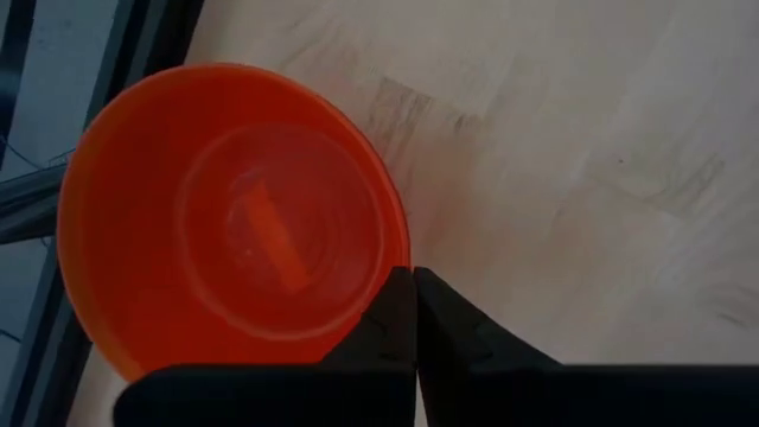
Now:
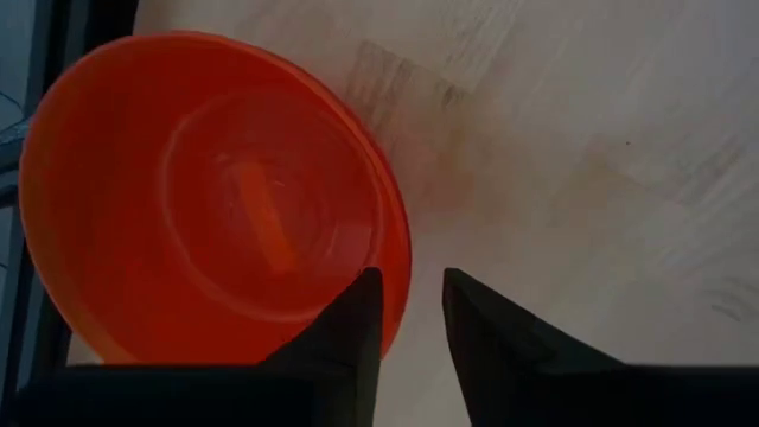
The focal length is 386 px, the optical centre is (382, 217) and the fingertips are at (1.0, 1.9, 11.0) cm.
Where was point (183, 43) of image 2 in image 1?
[223, 74]
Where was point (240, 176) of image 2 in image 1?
[253, 200]
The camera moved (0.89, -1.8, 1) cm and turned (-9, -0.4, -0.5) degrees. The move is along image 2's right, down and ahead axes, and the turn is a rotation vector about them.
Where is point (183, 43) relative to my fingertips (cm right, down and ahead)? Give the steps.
Match in image 1: (223, 74)
Lens distortion: small
With the camera's turn undone = (223, 74) rotated by (9, 0.4, 0.5) degrees = (216, -1)
Shift in y = -1 - 43 = -44 px
Pixels from centre = -1 - 217 = -218 px
Depth = (focal length * move down - pixels from centre * move ahead) / shift = (386 * (-1.8) - (-218) * 1) / (-44) = (-694.8 - (-218)) / (-44) = -476.8 / (-44) = 10.8 cm
Right of the camera = (x - centre x) * depth / focal length = (183 - 382) * 10.8 / 386 = -5.6 cm
Down from the camera = (y - centre y) * depth / focal length = (43 - 217) * 10.8 / 386 = -4.9 cm
Offset = (right, down, depth) - fingertips = (-5.6, -4.9, 10.8) - (1.0, 1.9, 11.0) = (-6.6, -6.8, -0.2) cm
Would the fingertips close on that exact spot? no
